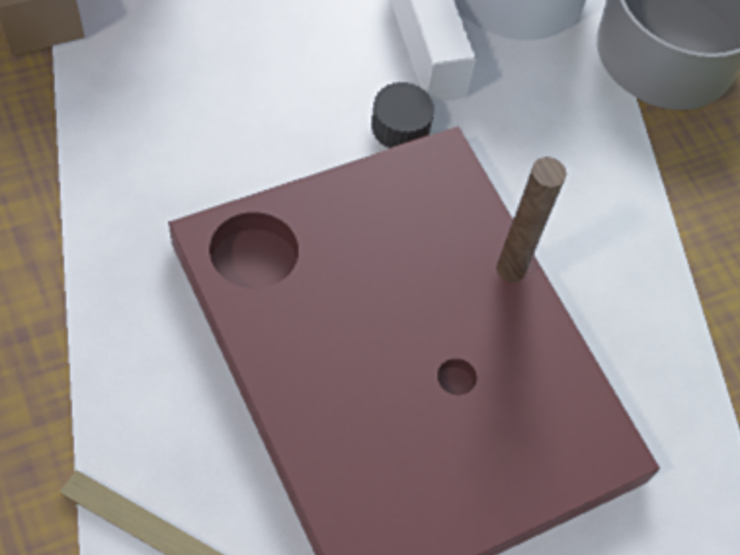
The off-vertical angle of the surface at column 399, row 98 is 90 deg.
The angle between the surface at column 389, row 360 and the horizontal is 0 deg.
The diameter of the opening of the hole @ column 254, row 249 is 35mm.
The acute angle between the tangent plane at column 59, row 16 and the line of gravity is 0 deg.
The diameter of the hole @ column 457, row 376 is 16mm.
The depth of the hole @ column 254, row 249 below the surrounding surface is 13mm.
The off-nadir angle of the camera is 30 deg.
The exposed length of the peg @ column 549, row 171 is 68mm.
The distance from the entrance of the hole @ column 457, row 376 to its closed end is 8mm.
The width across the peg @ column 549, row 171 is 13mm.
